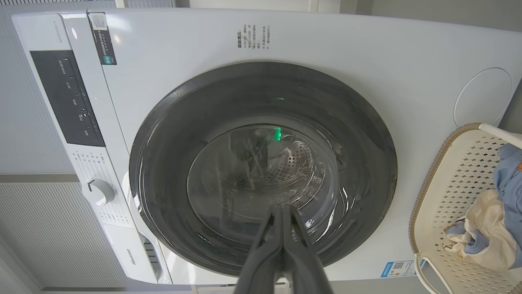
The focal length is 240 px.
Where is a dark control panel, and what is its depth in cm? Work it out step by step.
Pixel: (67, 96)
Edge pixels: (50, 50), (86, 145)
Apparent size = sqrt((86 - 50)**2 + (145 - 50)**2) = 102 px
True size ~ 14.8 cm
Depth = focal length * true size / apparent size = 240 * 14.8 / 102 = 34.8 cm
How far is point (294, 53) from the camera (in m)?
0.34
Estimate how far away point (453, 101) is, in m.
0.39
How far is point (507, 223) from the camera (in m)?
0.36
